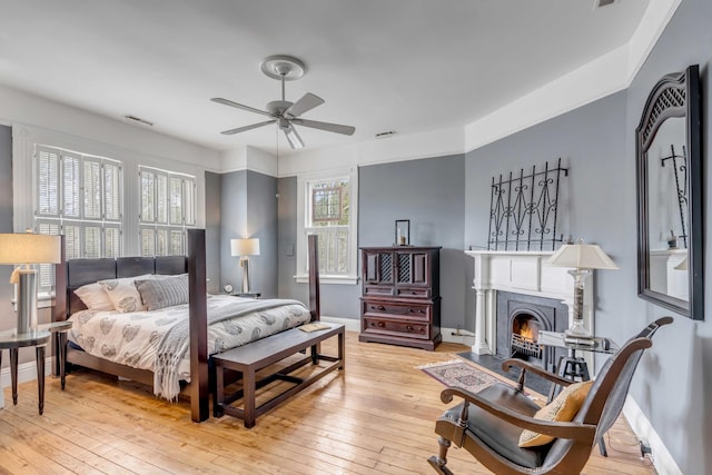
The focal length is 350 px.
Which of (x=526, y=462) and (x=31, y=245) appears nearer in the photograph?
(x=526, y=462)

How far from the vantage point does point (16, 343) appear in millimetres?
2578

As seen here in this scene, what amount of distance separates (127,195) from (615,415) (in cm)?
514

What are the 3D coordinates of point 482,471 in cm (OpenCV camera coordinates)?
(75, 139, 210)

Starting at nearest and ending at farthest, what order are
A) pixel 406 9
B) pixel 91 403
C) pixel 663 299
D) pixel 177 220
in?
pixel 663 299 → pixel 406 9 → pixel 91 403 → pixel 177 220

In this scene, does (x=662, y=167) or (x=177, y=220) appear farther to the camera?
(x=177, y=220)

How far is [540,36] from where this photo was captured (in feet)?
8.80

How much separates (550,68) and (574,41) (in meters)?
0.43

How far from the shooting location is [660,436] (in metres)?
2.07

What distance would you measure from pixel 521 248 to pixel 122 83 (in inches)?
172

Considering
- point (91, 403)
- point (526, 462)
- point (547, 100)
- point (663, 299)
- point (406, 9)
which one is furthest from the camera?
point (547, 100)

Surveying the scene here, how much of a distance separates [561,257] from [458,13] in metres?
1.85

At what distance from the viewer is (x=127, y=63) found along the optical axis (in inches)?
117

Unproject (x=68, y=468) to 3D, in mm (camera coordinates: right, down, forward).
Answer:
(-1722, 1386, 2111)

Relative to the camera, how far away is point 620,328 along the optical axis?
283cm

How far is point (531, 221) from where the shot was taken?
3.79 meters

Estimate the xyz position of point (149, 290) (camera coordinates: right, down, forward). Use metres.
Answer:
(-2.17, 0.56, 3.71)

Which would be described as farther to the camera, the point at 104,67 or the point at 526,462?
the point at 104,67

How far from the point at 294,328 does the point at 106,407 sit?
5.46ft

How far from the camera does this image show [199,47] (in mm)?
2748

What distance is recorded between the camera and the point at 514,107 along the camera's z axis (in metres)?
3.95

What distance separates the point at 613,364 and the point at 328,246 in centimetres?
463

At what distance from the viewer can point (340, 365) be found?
3.74 metres
